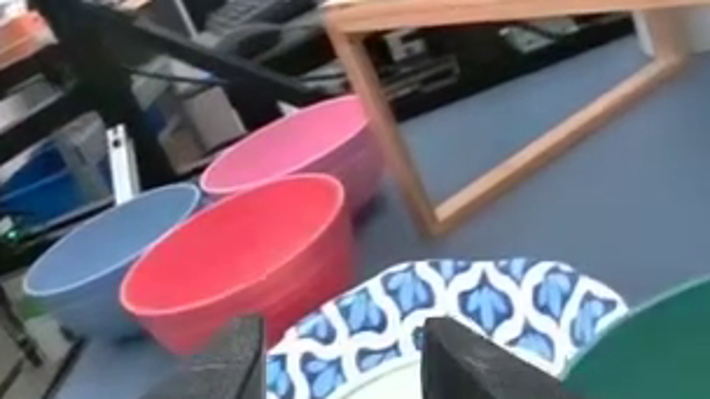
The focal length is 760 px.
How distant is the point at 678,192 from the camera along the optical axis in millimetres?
448

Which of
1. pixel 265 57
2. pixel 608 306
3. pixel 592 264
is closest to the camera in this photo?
pixel 608 306

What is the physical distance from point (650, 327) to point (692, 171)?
0.238 meters

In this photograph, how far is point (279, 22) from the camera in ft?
3.902

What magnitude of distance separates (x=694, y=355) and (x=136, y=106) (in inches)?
24.34

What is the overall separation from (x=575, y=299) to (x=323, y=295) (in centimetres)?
14.4

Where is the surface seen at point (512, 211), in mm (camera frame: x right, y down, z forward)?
(101, 8, 504)

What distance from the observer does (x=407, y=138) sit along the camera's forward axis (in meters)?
0.701

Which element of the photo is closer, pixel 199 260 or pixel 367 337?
pixel 367 337

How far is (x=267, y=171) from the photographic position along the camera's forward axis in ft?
2.093

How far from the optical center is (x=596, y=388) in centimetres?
24.9

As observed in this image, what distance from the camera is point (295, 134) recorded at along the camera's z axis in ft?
2.154

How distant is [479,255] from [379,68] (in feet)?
1.326

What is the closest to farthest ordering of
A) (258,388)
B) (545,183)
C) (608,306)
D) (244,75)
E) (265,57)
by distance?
(258,388) < (608,306) < (545,183) < (244,75) < (265,57)

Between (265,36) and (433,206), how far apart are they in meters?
0.610

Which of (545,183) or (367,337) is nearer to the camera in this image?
(367,337)

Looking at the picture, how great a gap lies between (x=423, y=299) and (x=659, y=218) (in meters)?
0.148

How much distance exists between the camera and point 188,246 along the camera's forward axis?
20.30 inches

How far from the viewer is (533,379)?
0.272 feet

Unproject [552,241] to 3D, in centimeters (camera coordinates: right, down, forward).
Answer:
(11.4, 2.5, 45.4)

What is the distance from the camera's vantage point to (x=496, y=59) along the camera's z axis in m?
0.740

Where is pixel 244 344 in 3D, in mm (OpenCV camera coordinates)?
(-14, 18, 92)

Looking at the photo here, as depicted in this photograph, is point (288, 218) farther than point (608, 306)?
Yes
